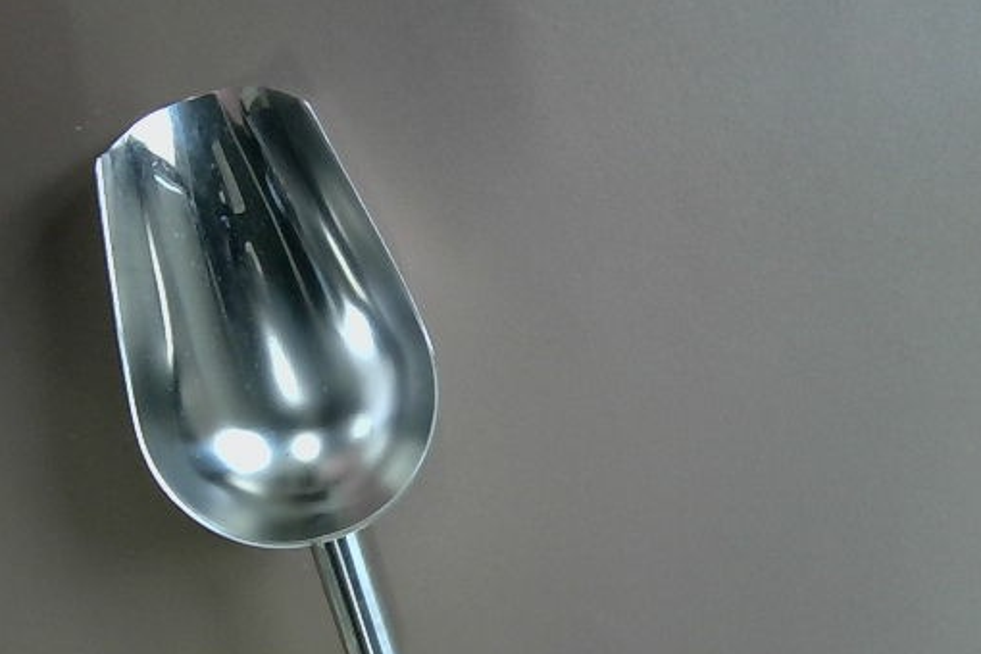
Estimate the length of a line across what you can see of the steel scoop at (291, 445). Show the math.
True size ≈ 9.1 cm
Edges: (154, 475), (436, 414)
Size in the image = sqrt((436 - 154)^2 + (475 - 414)^2) = 289 px
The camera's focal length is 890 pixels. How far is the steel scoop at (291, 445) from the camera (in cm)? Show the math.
Depth = focal length * true size / size in the image = 890 * 9.1 / 289 = 28.0 cm
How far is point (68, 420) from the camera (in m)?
0.32
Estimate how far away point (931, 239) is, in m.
0.32
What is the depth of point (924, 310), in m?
0.33
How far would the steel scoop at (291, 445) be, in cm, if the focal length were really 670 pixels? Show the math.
Depth = focal length * true size / size in the image = 670 * 9.1 / 289 = 21.1 cm
